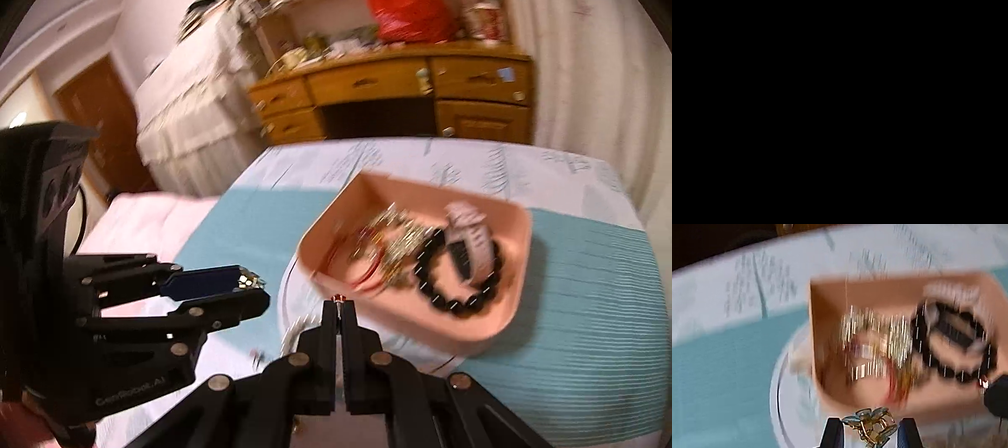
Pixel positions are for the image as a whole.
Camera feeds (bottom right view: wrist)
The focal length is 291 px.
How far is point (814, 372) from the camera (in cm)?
18.6
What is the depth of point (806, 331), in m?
0.271
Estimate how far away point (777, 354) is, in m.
0.255
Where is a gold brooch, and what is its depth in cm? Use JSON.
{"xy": [873, 430], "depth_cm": 12.6}
